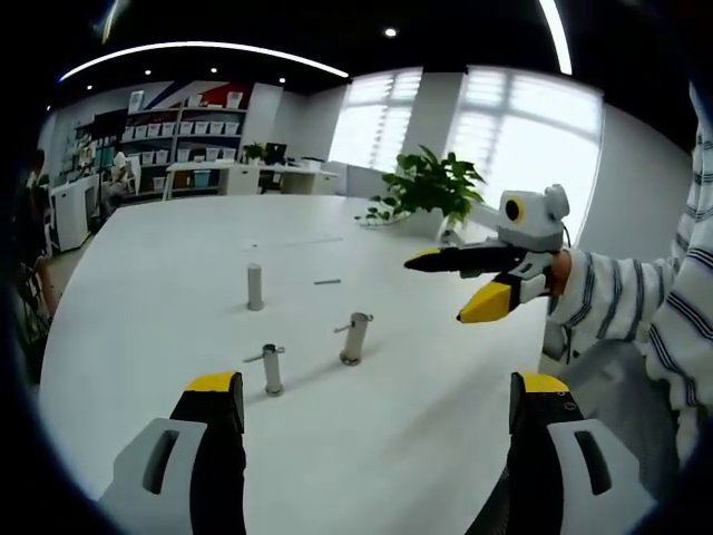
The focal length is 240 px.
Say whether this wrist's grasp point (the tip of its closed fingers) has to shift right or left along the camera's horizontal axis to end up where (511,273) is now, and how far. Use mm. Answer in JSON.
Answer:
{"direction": "right", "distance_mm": 121}

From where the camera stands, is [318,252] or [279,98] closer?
[318,252]

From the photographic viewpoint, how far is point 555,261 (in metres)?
0.20

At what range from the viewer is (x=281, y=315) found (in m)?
0.31

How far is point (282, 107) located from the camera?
4.17 meters

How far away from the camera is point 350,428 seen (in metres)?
0.19

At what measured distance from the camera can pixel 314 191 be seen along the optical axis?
10.015 ft

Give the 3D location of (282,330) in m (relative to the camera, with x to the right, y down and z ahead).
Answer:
(-0.117, 0.075, 0.284)

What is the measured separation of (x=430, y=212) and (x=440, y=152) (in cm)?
199.6

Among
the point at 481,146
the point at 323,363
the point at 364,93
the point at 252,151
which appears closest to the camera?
the point at 323,363

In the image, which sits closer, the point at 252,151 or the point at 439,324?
the point at 439,324

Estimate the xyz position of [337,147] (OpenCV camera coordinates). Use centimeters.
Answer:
(-65.1, -228.0, 385.5)

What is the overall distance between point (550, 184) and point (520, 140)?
0.55 metres

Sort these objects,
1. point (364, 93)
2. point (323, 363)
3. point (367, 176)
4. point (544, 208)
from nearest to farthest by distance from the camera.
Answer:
point (544, 208), point (323, 363), point (367, 176), point (364, 93)

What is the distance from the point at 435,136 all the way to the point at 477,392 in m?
2.89

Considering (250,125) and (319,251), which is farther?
(250,125)

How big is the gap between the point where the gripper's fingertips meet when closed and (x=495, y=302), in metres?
0.11

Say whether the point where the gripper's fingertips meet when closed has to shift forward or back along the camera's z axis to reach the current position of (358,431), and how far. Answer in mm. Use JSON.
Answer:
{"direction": "forward", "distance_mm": 71}

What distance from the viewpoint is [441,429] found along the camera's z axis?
0.661 feet

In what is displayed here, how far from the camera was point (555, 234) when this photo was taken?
18.9cm

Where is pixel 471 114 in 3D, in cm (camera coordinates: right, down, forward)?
(114.6, -182.9, 210.4)

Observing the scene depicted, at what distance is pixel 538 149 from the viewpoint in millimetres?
1701

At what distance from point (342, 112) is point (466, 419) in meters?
4.71

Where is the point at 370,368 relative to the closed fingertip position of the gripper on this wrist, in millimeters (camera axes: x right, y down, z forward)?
(-6, 56, 150)

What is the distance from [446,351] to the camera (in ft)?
1.06

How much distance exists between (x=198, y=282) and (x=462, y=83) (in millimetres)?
3160

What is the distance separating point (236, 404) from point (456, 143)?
2927 millimetres
